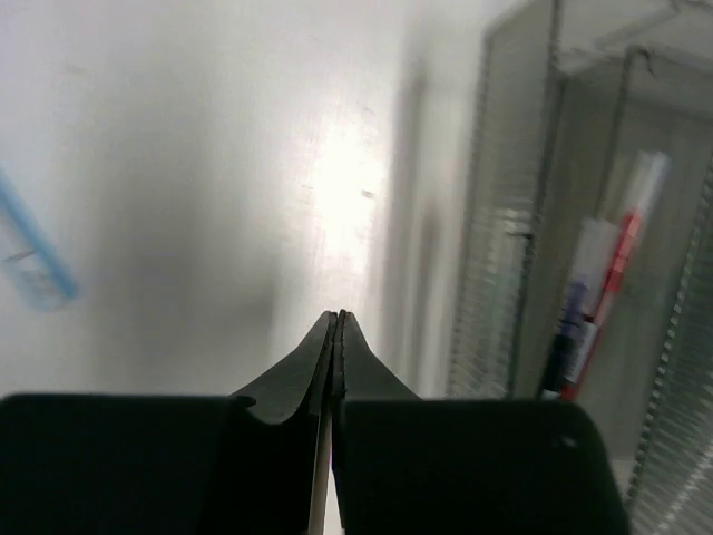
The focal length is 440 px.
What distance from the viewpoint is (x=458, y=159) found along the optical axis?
249mm

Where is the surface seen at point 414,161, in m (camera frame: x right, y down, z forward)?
(0.032, -0.063, 0.244)

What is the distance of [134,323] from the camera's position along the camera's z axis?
227mm

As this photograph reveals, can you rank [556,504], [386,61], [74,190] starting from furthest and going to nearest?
[386,61] → [74,190] → [556,504]

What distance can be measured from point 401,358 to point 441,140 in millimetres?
128

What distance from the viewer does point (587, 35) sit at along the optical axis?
0.246 meters

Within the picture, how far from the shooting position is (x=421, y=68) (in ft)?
0.773

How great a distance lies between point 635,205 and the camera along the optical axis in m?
0.200

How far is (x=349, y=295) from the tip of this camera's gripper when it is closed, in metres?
0.100

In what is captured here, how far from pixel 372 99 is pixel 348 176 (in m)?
0.043

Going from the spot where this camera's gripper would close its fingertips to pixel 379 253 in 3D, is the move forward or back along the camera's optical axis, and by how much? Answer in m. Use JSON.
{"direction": "forward", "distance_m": 0.099}

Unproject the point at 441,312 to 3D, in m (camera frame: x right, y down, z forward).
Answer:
(0.051, 0.023, 0.263)

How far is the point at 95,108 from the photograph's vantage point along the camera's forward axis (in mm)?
206

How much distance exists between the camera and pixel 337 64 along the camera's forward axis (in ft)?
0.741

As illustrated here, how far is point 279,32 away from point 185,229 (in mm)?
110

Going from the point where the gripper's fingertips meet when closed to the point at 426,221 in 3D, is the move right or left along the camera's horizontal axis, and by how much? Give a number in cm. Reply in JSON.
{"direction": "right", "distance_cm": 4.6}

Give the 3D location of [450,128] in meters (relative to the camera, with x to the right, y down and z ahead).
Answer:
(0.053, -0.082, 0.245)

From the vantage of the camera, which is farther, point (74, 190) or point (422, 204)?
point (422, 204)

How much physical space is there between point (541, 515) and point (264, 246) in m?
0.216

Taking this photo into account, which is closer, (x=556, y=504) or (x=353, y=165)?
(x=556, y=504)

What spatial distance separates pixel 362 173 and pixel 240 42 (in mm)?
89

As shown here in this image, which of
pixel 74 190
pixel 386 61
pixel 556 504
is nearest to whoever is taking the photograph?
pixel 556 504

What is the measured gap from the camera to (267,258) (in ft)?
0.773

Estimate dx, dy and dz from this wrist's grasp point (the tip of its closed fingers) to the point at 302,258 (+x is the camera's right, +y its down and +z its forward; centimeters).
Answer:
(-2.3, -2.5, 9.0)

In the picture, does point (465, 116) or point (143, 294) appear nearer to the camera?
point (143, 294)

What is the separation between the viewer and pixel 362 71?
22.9 cm

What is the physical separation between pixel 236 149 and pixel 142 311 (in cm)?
9.7
